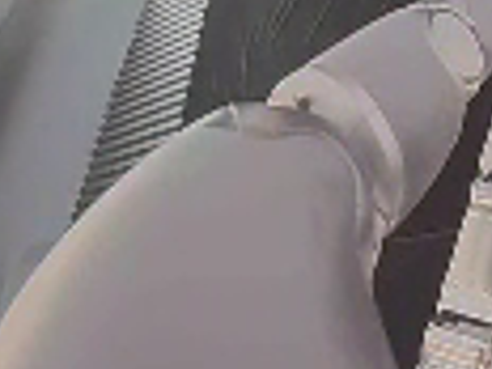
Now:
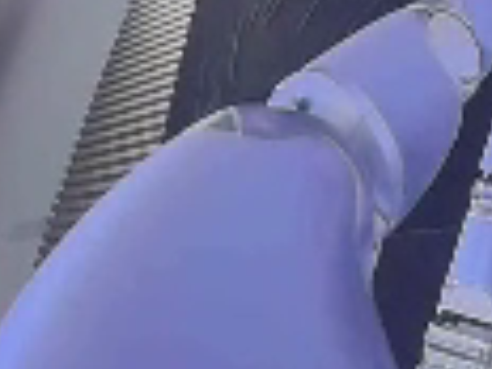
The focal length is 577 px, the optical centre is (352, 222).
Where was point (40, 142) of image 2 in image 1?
[53, 165]
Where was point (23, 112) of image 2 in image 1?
[35, 136]
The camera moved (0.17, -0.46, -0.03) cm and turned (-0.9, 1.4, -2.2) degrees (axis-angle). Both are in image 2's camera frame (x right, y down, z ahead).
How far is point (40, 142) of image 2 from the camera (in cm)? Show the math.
Same point in image 1: (53, 165)
Lens distortion: too large to triangulate
Estimated depth: about 162.1 cm
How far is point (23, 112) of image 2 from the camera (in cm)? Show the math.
Same point in image 1: (35, 136)
Lens distortion: too large to triangulate
Estimated depth: about 159.7 cm
